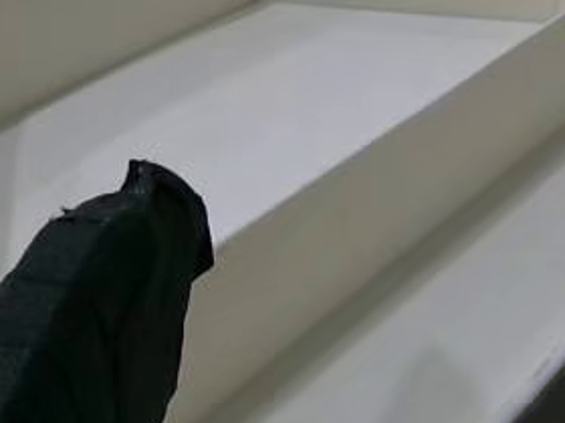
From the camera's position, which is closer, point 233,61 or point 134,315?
point 134,315

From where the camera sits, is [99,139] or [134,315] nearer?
[134,315]

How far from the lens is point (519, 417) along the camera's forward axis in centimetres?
11.6

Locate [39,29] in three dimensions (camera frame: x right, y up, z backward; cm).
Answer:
(-7.0, 5.4, -25.1)

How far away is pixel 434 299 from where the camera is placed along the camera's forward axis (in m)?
0.183

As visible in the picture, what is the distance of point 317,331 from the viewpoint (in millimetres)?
181

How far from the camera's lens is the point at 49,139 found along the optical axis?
24.9 centimetres

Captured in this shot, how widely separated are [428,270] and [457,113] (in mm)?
37

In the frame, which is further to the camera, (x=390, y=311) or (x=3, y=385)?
(x=390, y=311)

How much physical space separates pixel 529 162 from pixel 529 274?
3.9 centimetres

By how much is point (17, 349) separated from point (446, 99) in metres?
0.122

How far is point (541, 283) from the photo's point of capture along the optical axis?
0.181m

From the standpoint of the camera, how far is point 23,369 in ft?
0.221

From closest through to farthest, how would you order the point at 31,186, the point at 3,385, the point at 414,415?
the point at 3,385 < the point at 414,415 < the point at 31,186

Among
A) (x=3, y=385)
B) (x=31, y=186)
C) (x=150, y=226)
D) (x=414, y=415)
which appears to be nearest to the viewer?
(x=3, y=385)

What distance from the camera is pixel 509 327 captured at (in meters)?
0.175

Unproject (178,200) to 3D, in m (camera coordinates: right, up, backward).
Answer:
(-0.012, 0.002, -0.102)

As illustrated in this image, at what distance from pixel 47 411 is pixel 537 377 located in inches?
2.86

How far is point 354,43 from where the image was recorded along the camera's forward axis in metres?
0.268

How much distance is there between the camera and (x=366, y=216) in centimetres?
17.5

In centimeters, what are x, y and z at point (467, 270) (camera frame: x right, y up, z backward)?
(4.2, -1.4, -18.7)

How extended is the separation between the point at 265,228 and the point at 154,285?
0.201 feet

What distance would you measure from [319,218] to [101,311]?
0.290ft
